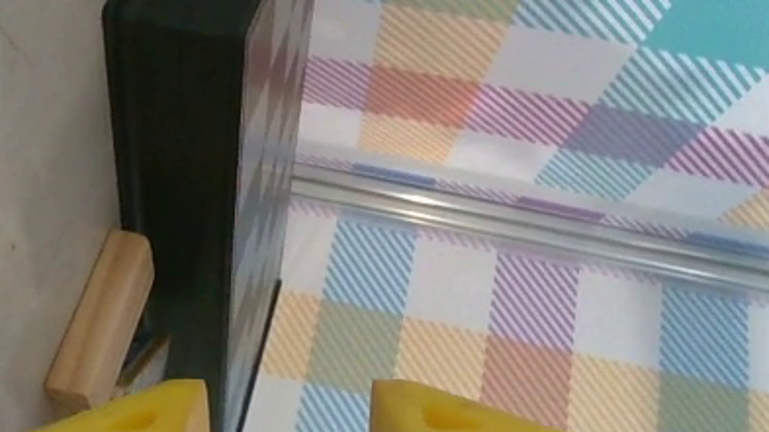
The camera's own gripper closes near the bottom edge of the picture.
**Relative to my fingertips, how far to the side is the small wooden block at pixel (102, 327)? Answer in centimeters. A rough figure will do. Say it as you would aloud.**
left: six centimetres

